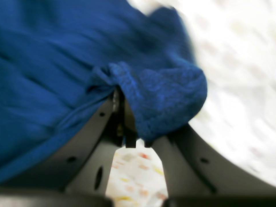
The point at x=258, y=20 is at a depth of 15 centimetres.
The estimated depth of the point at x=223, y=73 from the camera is 17 centimetres.
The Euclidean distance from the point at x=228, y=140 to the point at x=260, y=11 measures 13 centimetres.
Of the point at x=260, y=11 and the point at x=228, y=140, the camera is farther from the point at x=228, y=140.
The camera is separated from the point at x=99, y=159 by 7 centimetres.
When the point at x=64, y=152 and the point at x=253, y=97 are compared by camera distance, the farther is the point at x=253, y=97.
